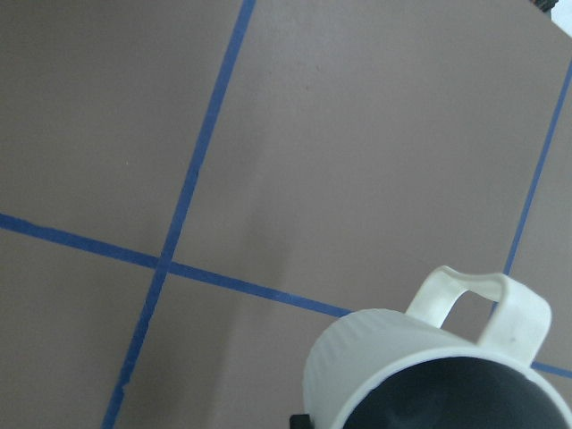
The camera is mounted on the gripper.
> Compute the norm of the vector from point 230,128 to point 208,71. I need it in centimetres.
I'd say 4.9 cm.
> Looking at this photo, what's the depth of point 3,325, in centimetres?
It's about 29.8 cm away.
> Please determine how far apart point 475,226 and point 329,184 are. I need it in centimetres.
About 19.8 cm, straight-line.
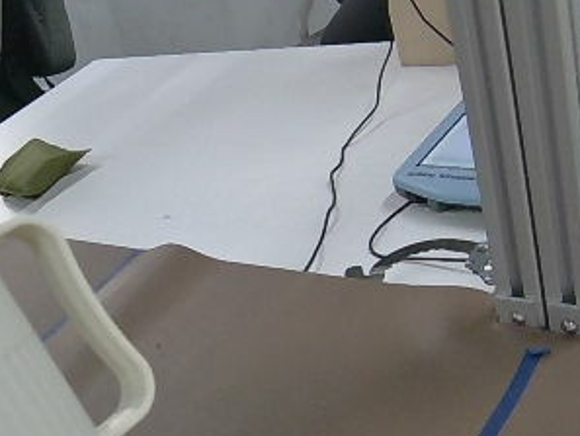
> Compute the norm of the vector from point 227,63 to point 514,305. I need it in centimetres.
I'd say 103.9 cm.
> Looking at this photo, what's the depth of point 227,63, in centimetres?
It's about 155.6 cm away.
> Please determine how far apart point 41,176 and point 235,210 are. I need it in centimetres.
About 36.0 cm, straight-line.
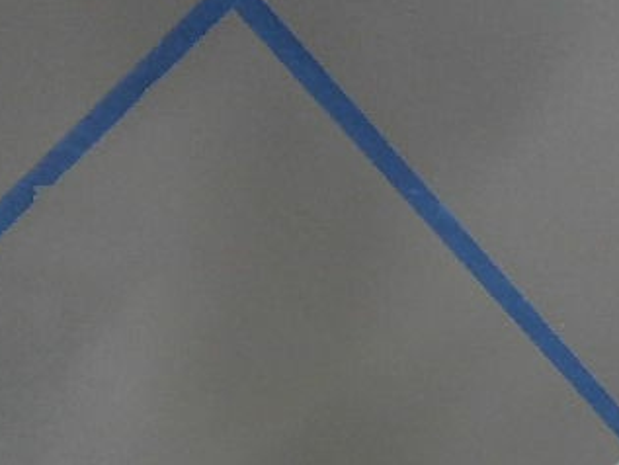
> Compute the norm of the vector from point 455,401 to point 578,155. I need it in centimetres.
I'd say 12.0 cm.
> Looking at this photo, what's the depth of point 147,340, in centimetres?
It's about 36.9 cm away.
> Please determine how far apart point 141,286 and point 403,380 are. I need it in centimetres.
About 12.5 cm, straight-line.
